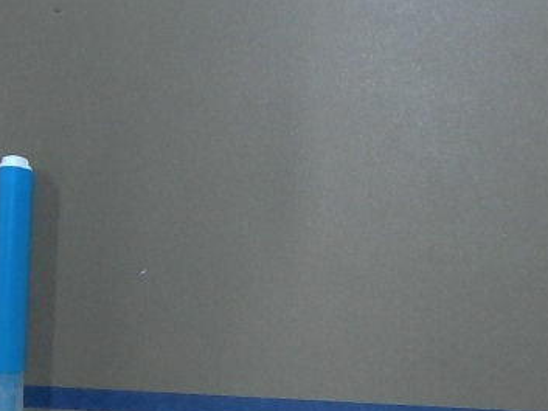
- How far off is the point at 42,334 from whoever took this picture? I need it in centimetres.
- ~33.3 cm
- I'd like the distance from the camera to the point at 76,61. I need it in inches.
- ~14.2 in
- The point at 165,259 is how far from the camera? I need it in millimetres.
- ~343 mm
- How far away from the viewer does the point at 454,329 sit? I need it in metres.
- ~0.341 m
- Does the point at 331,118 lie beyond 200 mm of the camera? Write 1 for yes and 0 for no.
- 1
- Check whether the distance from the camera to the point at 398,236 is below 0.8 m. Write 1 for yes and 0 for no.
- 1
